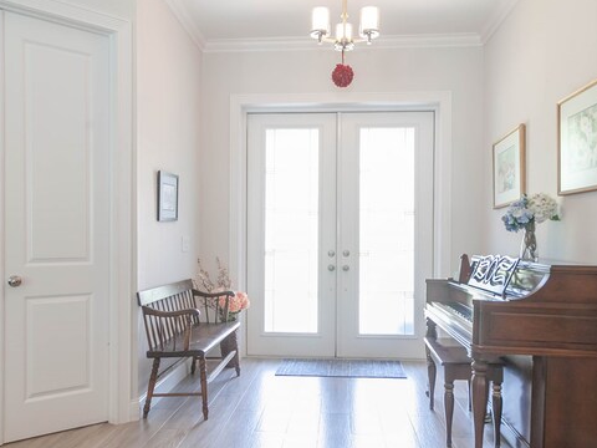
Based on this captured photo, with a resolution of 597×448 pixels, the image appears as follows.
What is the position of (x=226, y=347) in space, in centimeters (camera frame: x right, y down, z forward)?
(-59, 102, 379)

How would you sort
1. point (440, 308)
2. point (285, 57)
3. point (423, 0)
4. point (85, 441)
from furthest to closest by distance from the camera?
point (285, 57) > point (423, 0) > point (440, 308) > point (85, 441)

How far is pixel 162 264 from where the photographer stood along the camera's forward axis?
3.30 m

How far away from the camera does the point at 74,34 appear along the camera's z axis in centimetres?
269

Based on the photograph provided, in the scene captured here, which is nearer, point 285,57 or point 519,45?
point 519,45

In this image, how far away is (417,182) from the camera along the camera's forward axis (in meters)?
4.24

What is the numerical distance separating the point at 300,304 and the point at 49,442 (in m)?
2.34

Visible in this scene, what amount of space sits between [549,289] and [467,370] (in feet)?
2.20

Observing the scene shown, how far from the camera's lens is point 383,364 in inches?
162

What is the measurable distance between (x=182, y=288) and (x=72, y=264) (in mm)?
1017

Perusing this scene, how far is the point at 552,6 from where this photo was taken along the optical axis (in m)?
2.78

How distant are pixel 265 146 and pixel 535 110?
2.26 m

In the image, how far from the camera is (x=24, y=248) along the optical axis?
8.21 feet

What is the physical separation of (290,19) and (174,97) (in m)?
1.13

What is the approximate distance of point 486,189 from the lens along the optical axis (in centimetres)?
394

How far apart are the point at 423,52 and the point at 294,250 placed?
208 cm

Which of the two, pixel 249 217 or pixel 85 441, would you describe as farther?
pixel 249 217

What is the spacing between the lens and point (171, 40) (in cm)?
348

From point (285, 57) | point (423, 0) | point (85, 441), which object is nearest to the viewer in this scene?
point (85, 441)

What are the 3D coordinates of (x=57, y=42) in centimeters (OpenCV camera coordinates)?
(-137, -103, 264)

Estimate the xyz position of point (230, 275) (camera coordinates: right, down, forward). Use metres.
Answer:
(-0.61, 0.47, 4.14)

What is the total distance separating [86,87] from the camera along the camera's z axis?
8.93ft

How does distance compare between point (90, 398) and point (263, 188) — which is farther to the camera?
point (263, 188)
